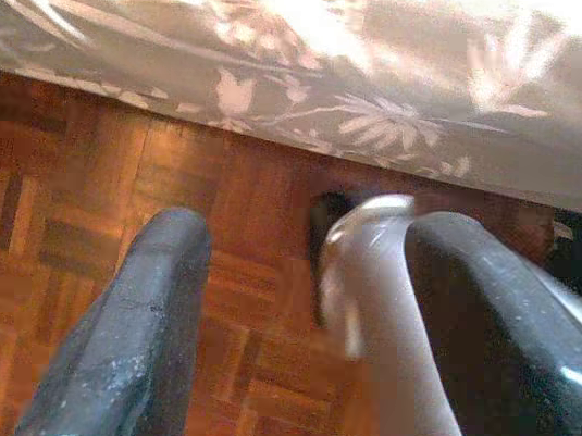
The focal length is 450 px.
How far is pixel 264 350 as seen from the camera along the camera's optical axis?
73.1 cm

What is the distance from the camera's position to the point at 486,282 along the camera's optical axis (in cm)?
7.3

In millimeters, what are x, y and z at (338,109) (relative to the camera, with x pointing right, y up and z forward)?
(30, 68, 274)

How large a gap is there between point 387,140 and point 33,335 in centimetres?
77.0

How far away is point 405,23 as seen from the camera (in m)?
0.222

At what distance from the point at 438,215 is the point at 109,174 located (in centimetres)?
70.7

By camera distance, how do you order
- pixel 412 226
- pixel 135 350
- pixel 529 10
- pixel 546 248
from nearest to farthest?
pixel 135 350 < pixel 412 226 < pixel 529 10 < pixel 546 248

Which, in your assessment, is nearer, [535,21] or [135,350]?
[135,350]

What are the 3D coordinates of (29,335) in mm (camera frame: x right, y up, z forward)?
(-476, -214, 777)

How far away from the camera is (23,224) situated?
0.752 meters

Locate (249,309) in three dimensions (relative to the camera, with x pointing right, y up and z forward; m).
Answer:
(-0.070, -0.151, 0.723)

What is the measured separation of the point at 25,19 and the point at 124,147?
0.435 meters

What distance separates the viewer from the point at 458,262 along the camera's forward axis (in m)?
0.082

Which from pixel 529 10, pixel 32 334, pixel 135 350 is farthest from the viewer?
pixel 32 334

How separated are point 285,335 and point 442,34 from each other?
58.5 cm

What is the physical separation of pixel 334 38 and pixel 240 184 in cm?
46.8

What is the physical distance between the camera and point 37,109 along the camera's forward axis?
720 millimetres

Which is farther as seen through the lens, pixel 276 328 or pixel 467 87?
pixel 276 328

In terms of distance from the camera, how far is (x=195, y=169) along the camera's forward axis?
0.697 meters

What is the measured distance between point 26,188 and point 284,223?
0.458m

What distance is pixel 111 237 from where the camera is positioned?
72.8cm

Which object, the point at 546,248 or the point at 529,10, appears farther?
the point at 546,248

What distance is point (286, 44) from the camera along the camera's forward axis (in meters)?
0.248
